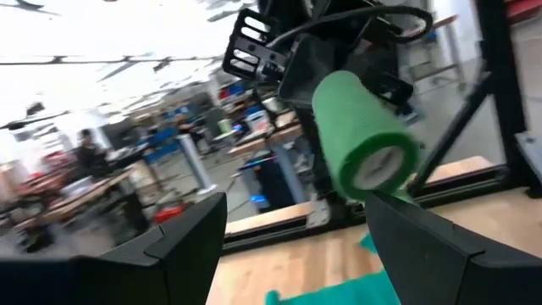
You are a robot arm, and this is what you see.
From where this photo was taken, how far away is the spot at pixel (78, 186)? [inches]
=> Around 123.9 inches.
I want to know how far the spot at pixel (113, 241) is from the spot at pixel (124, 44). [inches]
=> Close to 107.5 inches.
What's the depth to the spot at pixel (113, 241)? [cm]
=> About 353.9 centimetres.
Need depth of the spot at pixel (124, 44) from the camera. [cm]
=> It's 388.4 centimetres away.
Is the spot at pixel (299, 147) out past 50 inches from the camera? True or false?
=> True.
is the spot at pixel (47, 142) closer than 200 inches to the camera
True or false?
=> True.
